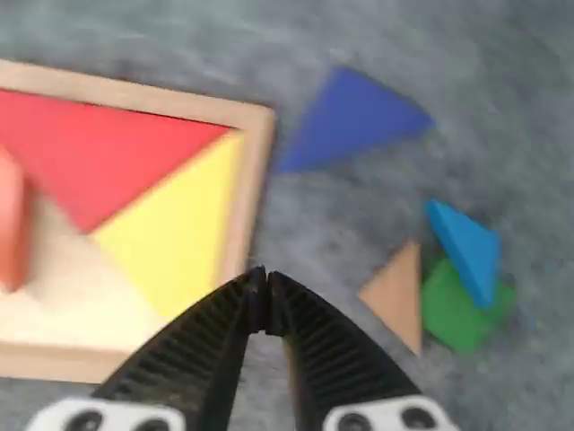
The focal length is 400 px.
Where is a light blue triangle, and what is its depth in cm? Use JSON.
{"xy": [466, 247], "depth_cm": 16.0}
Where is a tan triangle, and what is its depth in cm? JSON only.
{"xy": [399, 291], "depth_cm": 16.8}
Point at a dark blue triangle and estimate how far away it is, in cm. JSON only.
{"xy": [350, 116], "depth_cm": 15.3}
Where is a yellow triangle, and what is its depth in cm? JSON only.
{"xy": [180, 237], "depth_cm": 15.8}
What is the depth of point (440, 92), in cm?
16.3
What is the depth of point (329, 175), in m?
0.166
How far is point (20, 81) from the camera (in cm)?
14.3
